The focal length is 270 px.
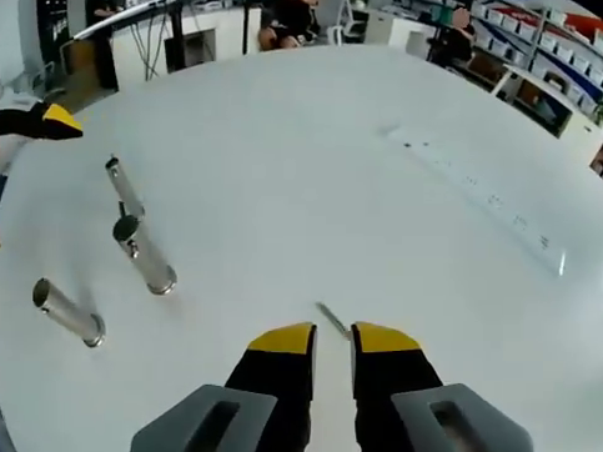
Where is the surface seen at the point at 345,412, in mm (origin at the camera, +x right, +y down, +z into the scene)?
(24, 116, 132)

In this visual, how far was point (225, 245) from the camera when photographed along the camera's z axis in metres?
0.20

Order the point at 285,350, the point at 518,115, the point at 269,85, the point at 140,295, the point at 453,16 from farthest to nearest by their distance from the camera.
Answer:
the point at 453,16 > the point at 518,115 > the point at 269,85 > the point at 140,295 > the point at 285,350

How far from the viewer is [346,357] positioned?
0.510 feet

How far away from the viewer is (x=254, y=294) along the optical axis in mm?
181

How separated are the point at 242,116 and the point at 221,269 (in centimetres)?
23.2

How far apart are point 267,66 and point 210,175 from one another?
363 millimetres

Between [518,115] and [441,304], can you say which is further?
[518,115]

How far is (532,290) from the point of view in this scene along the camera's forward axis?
18.3 cm

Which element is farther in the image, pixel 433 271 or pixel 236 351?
pixel 433 271

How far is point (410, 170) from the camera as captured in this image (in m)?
0.28

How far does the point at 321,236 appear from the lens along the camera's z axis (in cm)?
21.7

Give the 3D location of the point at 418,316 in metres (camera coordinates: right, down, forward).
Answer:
(0.085, 0.069, 0.174)

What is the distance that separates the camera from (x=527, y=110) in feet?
8.93

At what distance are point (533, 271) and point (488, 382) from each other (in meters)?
0.14

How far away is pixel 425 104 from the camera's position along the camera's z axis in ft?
1.39

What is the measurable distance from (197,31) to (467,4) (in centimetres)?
343.8

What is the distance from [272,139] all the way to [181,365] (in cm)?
25.5

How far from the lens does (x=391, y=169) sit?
0.28 meters

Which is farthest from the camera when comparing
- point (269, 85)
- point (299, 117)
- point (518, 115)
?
point (518, 115)

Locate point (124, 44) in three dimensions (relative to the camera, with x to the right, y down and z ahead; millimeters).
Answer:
(-1248, -1183, 1163)

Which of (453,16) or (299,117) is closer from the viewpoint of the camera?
(299,117)

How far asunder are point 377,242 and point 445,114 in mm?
357
